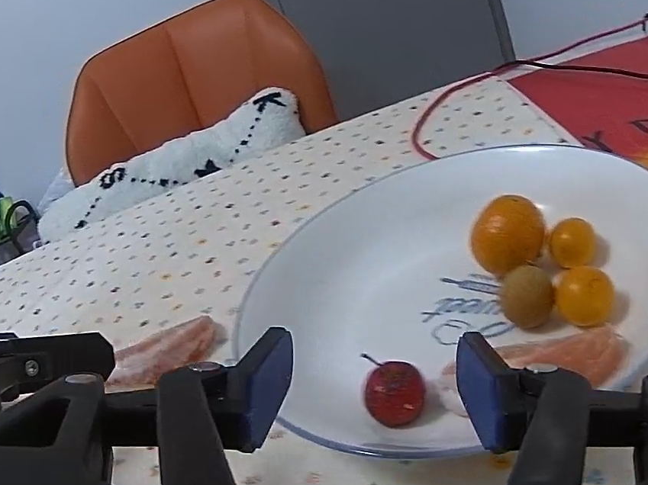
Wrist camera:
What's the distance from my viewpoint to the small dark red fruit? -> 206 mm
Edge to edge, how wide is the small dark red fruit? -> 23 mm
